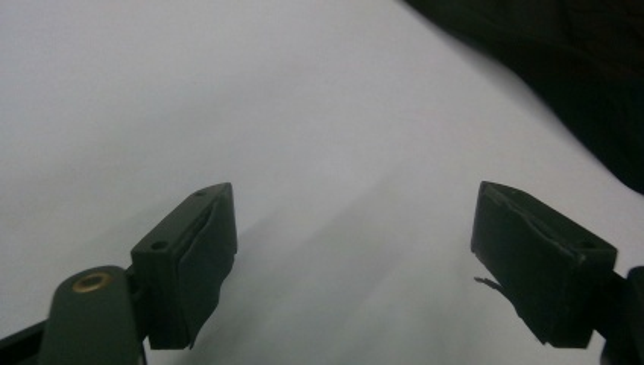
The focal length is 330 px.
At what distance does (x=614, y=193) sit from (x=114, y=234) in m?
0.228

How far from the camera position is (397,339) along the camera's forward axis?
11.1 cm

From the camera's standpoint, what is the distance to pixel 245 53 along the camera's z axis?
168 mm

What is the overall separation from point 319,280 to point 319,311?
0.010 meters

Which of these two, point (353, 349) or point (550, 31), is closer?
point (353, 349)

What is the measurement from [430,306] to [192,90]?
0.135 metres

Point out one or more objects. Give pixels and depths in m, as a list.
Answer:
- cloth [577,69]: 0.203 m

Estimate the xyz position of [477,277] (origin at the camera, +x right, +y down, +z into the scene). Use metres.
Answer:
(0.061, 0.037, 0.129)

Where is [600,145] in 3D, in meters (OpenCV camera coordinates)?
(0.159, -0.021, 0.186)

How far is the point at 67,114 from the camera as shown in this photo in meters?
0.130

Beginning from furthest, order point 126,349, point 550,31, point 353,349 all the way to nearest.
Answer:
1. point 550,31
2. point 353,349
3. point 126,349

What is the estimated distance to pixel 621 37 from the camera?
0.802ft

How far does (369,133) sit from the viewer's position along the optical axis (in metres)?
0.157

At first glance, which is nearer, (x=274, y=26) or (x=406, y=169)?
(x=406, y=169)

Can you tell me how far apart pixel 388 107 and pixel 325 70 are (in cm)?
3.8

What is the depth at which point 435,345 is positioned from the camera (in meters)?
0.113

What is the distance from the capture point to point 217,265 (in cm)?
8.2

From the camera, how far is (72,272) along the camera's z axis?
0.103 metres
